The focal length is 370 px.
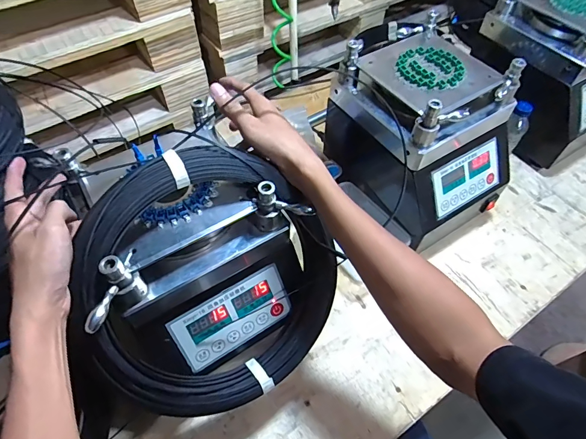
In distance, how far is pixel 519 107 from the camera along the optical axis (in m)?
0.719

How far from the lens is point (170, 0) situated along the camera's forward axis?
2.574 feet

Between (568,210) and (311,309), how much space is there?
63.0cm

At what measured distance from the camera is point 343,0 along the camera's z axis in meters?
1.101

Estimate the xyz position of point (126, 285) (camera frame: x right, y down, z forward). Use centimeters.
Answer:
(-17.0, 6.8, 38.1)

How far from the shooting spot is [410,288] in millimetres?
373

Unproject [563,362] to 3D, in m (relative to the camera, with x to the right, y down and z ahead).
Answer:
(1.056, 0.558, 1.457)

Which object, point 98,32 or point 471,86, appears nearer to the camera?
point 471,86

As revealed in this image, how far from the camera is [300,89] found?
3.366ft

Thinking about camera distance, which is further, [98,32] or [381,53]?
[98,32]

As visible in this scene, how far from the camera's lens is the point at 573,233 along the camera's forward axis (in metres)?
0.748

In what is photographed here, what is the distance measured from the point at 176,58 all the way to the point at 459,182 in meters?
0.691

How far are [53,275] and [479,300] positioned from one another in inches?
25.37

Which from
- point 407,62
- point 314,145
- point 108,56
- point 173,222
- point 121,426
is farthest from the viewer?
point 108,56

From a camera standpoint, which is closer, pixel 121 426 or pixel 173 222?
pixel 173 222

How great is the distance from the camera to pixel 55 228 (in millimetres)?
354

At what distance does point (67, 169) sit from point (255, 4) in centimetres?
64.7

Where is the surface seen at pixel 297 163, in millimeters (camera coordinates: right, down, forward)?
(5, -60, 399)

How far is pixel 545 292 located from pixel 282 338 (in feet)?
1.648

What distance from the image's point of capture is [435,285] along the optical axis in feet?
1.229

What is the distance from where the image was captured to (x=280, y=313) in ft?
1.688

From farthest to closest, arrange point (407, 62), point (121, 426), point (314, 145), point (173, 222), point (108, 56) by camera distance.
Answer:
1. point (108, 56)
2. point (314, 145)
3. point (407, 62)
4. point (121, 426)
5. point (173, 222)

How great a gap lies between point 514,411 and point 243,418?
0.393 metres
